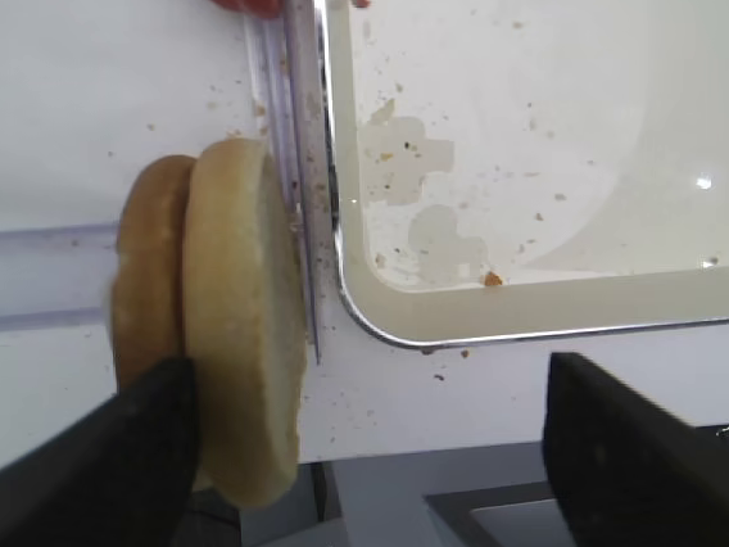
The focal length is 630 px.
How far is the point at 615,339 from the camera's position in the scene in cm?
24.4

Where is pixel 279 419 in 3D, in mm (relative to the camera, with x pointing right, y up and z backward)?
(-19, -32, -140)

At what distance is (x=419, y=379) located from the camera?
244mm

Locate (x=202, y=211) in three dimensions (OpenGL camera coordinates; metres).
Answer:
(-0.034, 0.013, -0.132)

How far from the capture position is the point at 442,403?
0.816 feet

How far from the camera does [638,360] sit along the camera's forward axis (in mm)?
248

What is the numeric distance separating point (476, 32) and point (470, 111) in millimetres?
24

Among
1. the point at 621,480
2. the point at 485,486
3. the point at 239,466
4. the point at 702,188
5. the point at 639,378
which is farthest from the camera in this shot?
the point at 485,486

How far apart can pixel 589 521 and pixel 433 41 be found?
14.9 centimetres

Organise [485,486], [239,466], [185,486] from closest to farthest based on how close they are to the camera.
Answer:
[185,486] < [239,466] < [485,486]

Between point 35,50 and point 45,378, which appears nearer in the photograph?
point 35,50

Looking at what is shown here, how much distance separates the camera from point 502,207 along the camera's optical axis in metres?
0.219

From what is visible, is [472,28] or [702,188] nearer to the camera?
[472,28]

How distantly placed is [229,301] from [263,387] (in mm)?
20

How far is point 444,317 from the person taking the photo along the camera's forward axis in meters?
0.218

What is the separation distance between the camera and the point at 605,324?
0.703 feet

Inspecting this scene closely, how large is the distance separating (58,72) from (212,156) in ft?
0.270

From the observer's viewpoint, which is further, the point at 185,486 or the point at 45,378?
the point at 45,378

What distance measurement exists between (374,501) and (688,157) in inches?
14.36

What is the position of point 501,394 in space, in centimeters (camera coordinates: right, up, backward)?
(5.4, -4.8, -24.9)

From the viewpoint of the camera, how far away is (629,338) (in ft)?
0.801

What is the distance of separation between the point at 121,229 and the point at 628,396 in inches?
4.13

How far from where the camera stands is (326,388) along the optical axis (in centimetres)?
24.2
